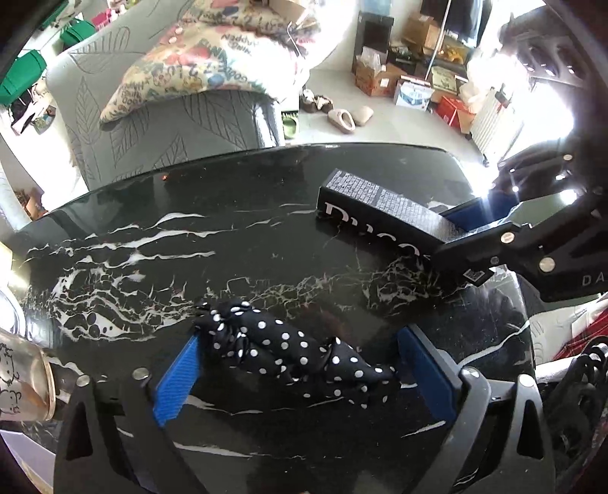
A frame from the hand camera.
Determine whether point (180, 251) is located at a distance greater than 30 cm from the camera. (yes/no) No.
